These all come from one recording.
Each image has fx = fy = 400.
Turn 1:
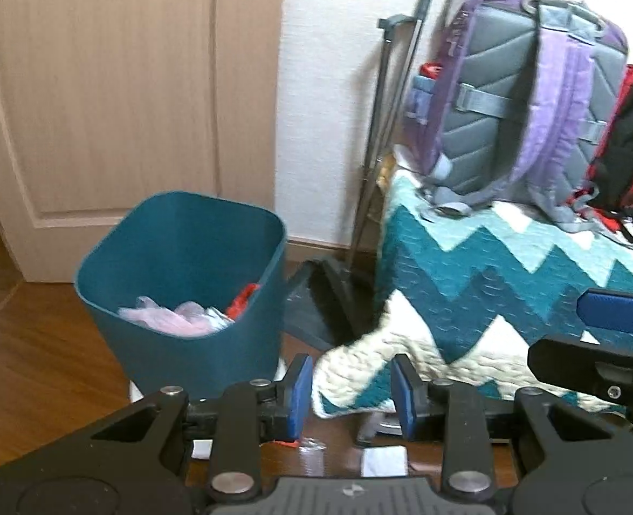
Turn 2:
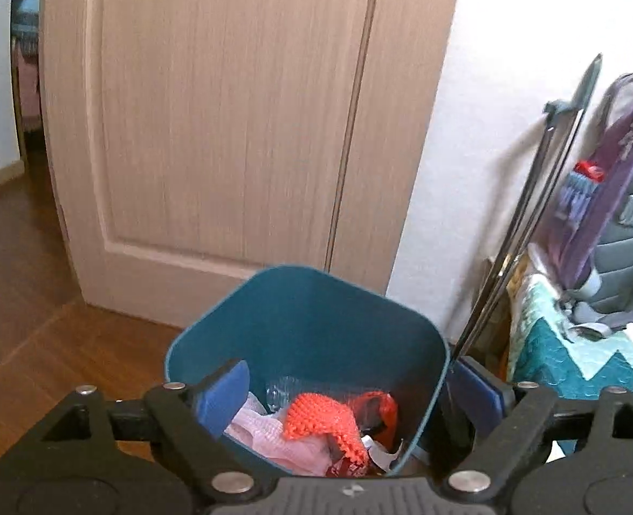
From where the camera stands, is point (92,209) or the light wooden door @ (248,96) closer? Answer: the light wooden door @ (248,96)
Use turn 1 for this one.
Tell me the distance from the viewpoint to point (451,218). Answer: about 664 mm
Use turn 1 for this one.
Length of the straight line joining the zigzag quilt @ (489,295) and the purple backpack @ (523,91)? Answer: about 323 mm
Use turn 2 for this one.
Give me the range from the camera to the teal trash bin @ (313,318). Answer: about 493 mm
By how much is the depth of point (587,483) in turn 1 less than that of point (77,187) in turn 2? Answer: 733 mm
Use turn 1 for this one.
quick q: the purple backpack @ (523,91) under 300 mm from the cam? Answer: no
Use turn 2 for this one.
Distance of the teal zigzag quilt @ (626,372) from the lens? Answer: about 453 mm
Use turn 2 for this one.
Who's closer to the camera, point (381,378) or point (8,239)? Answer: point (381,378)
